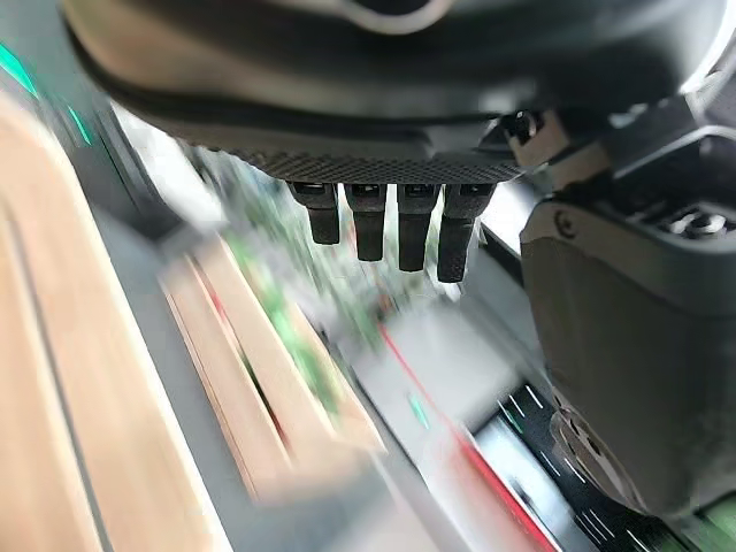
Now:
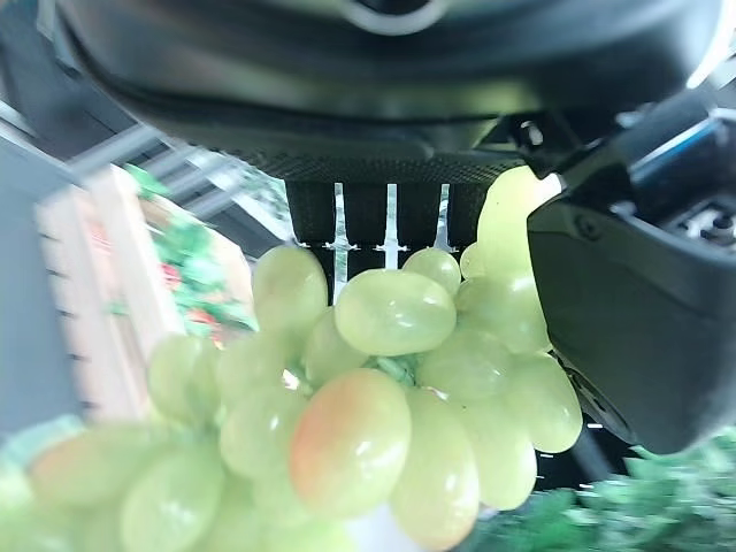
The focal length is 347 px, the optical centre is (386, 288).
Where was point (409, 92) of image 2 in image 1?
on the gripper
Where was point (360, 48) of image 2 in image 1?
on the gripper
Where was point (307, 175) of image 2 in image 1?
on the gripper
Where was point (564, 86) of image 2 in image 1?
on the gripper
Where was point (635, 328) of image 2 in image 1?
on the gripper
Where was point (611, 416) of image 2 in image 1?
on the gripper
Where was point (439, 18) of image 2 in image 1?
on the gripper
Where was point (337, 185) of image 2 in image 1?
on the gripper
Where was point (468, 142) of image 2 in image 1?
on the gripper
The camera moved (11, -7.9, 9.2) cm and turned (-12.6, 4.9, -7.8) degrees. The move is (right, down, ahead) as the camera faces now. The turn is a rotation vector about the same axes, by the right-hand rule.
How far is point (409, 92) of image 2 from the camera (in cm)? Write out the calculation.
In image 1: it moves with the camera, so can't triangulate
Depth by eye ≈ 4.8 cm
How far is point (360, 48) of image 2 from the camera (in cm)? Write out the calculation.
In image 1: it moves with the camera, so can't triangulate
Depth by eye ≈ 4.3 cm
